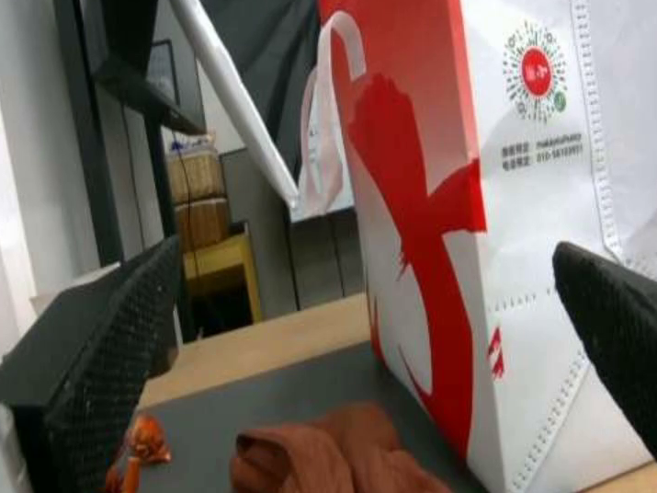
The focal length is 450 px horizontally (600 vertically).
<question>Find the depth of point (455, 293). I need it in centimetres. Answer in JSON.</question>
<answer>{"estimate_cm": 28}</answer>
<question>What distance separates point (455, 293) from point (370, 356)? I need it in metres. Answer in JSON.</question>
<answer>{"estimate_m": 0.30}</answer>
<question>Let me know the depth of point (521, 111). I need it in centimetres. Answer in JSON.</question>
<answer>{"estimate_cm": 25}</answer>
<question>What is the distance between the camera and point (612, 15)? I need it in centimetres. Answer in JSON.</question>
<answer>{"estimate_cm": 26}</answer>
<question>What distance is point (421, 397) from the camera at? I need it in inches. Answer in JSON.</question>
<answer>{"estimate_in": 14}</answer>
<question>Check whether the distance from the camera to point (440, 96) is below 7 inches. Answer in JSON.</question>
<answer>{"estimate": false}</answer>
